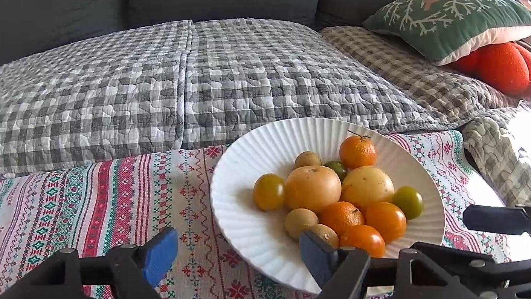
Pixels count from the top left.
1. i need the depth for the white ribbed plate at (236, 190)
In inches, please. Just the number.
10
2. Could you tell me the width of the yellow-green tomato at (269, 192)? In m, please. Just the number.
0.03
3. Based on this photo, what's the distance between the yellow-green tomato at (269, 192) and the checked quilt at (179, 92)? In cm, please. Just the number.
18
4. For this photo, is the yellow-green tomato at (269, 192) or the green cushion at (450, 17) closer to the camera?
yellow-green tomato
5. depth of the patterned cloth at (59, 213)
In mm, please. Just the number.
253
